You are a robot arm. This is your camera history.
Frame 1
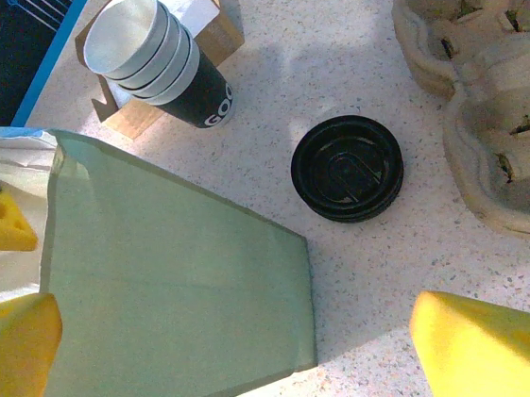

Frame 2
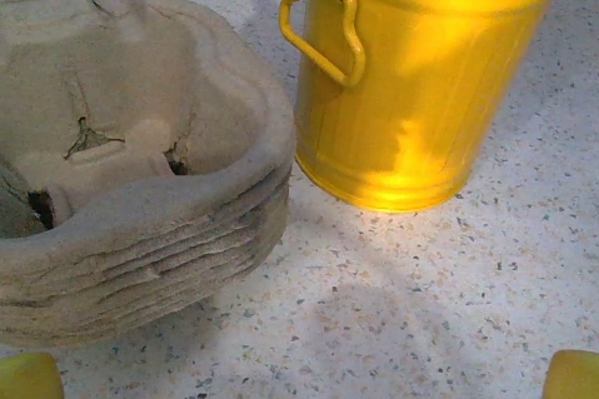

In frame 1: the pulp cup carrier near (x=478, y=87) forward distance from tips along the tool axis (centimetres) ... 17
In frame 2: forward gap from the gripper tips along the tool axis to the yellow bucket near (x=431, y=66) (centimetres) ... 10
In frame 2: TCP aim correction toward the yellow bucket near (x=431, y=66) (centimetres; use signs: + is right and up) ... [+4, +4]
